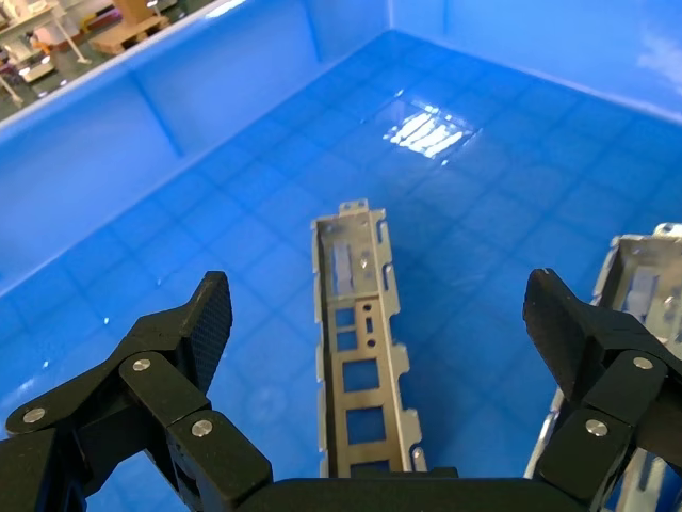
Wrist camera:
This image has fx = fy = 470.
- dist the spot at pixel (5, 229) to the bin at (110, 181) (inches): 2.2
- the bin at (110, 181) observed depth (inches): 10.3
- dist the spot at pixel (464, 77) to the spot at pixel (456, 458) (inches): 9.3
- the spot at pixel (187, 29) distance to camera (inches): 9.8
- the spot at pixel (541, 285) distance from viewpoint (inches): 5.8
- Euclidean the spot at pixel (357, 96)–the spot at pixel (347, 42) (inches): 2.0
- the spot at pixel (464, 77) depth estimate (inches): 11.9
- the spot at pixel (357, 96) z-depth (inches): 12.1
